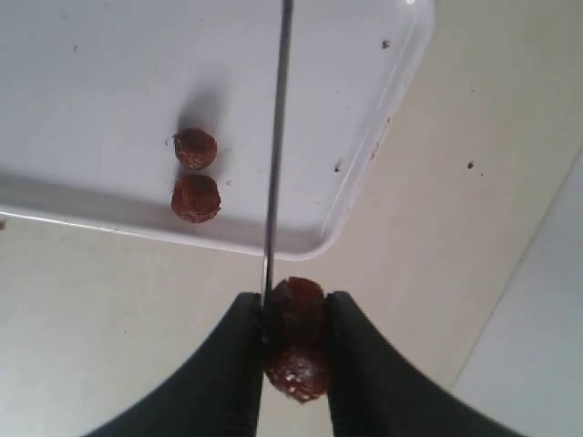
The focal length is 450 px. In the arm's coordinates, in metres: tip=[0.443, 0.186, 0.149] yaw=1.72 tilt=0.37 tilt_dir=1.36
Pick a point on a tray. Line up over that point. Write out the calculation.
Tray: at (104, 77)
Where the gripper would land: (295, 327)
Offset right in the picture ≈ -0.041 m
Offset up in the picture ≈ 0.032 m
Picture right, in the arm's axes = (cos(yaw), sin(yaw)) = (cos(1.72), sin(1.72)) = (-0.149, 0.989)
Picture up, in the arm's axes = (-sin(yaw), cos(yaw)) = (-0.989, -0.149)
Move = offset right × picture right + offset up × picture up = -0.041 × (-0.149, 0.989) + 0.032 × (-0.989, -0.149) = (-0.026, -0.045) m
New position = tip + move = (0.443, 0.186) + (-0.026, -0.045) = (0.417, 0.141) m
Length of the move = √((-0.026)² + (-0.045)²) = 0.052 m
Already lined up (within 0.02 m)? 0.052 ≥ 0.02, so no
